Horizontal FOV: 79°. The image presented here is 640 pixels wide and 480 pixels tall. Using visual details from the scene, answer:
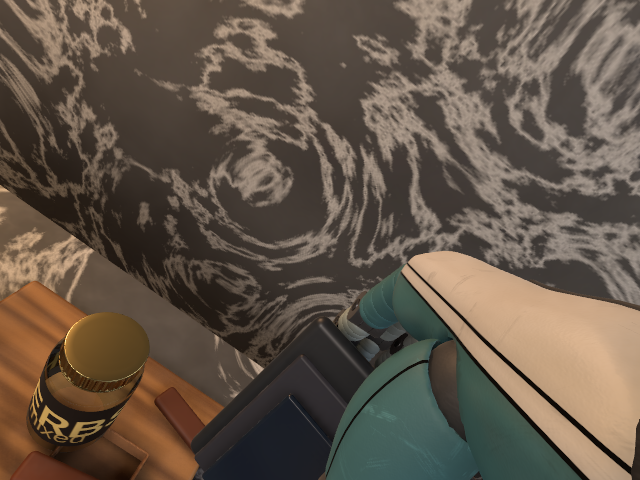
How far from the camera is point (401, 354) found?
92 millimetres

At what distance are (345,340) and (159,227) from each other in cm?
115.3

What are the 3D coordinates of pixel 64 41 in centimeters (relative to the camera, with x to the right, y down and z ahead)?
(-65.6, -51.0, 100.3)

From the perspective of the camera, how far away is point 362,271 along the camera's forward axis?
111.0cm

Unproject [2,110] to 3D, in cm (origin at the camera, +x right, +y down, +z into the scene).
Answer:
(-93.4, -38.1, 115.0)

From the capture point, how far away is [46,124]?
3.726ft

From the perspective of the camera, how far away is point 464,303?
9.0cm

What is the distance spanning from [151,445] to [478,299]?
1.778ft

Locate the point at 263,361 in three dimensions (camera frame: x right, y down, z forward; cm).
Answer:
(-20.0, 43.0, 138.2)

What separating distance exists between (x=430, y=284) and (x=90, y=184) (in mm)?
1328

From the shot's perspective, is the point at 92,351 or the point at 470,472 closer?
the point at 470,472

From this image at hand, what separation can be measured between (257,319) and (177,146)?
23.43 inches

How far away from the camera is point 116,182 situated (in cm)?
117.2

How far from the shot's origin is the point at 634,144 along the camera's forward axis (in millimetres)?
808

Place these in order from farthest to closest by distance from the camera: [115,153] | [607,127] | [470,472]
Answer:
[115,153]
[607,127]
[470,472]

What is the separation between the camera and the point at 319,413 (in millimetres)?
183

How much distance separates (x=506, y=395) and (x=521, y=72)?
90.4 centimetres

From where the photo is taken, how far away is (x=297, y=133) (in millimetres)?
968

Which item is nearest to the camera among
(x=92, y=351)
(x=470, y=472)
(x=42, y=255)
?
(x=470, y=472)

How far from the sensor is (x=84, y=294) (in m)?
0.598

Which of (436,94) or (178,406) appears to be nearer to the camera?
(178,406)

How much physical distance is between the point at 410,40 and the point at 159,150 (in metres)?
0.710

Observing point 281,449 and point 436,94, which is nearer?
point 281,449
